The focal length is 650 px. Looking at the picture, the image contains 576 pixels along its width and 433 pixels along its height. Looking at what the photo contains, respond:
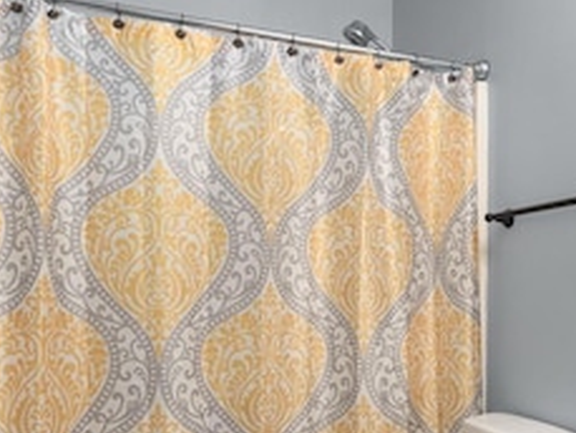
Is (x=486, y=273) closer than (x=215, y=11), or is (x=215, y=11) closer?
(x=486, y=273)

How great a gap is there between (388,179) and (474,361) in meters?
0.64

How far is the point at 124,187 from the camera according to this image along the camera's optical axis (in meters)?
1.85

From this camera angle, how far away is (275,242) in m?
1.91

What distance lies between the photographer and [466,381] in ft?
6.46

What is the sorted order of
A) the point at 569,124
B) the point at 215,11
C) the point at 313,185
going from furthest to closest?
the point at 215,11 → the point at 313,185 → the point at 569,124

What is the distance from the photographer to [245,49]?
1961 mm

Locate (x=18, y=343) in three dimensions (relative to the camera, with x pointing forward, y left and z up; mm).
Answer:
(1726, 617, -318)

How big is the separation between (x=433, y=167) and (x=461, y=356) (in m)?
0.61

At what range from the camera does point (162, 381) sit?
5.87 feet

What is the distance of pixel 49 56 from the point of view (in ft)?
6.01

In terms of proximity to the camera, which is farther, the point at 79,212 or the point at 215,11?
the point at 215,11

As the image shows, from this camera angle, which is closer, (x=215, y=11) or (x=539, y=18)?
(x=539, y=18)

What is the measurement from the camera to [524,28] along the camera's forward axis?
6.14 ft

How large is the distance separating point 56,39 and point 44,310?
0.67 metres

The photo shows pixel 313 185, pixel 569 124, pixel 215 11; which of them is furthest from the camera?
pixel 215 11

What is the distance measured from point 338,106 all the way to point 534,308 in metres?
0.83

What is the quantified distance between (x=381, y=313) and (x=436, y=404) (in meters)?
0.34

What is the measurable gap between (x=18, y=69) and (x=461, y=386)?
147cm

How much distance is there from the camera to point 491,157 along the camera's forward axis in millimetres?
2047

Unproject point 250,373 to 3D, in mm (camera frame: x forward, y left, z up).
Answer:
(1854, 90, -445)

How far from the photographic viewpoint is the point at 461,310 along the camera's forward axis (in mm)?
1997

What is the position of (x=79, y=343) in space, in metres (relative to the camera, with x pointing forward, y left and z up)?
(1.76, 0.49, -0.33)
